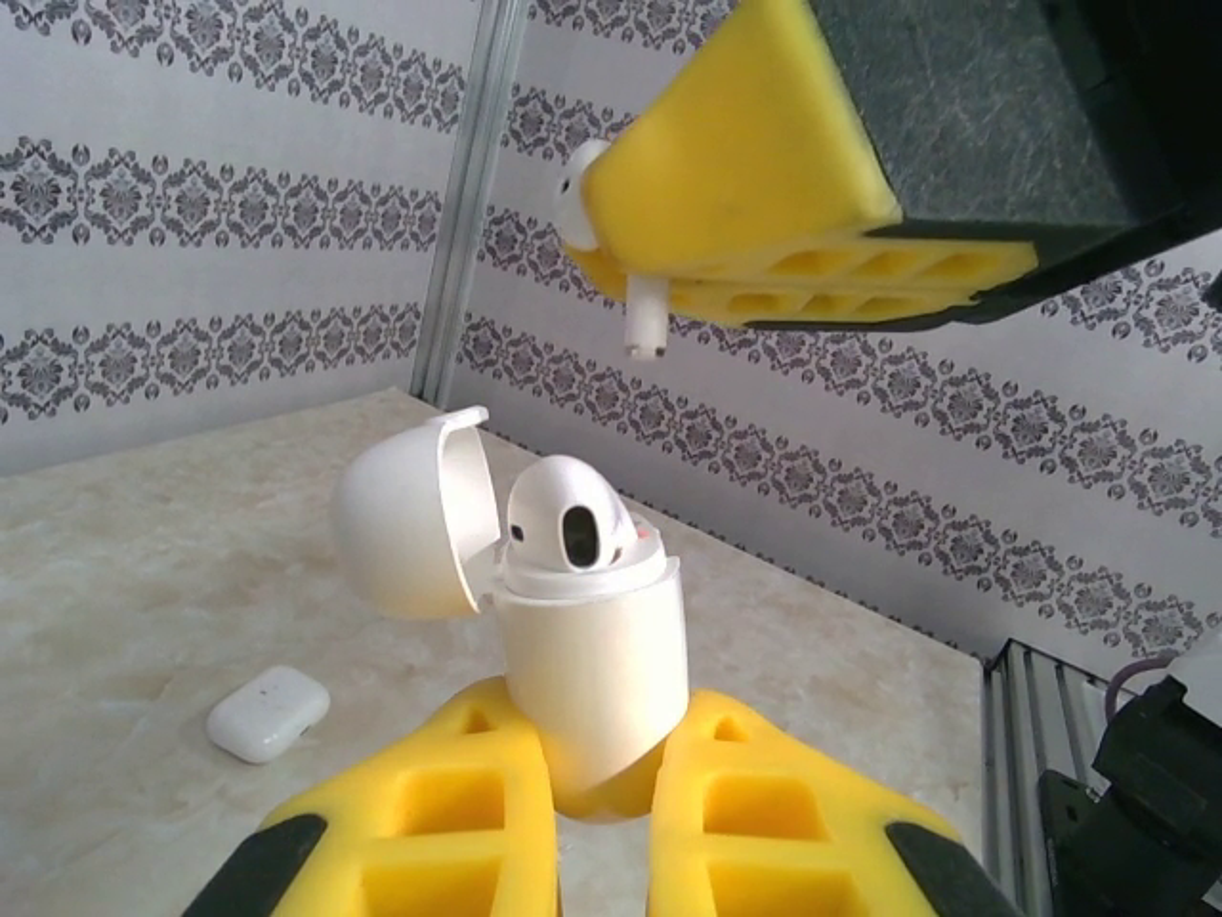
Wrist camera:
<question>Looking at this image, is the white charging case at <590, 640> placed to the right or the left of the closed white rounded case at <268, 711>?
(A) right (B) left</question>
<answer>A</answer>
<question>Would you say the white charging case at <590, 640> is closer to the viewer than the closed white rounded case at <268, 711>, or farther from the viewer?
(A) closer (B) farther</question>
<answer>A</answer>
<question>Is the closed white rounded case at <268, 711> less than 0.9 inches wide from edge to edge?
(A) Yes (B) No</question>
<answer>B</answer>
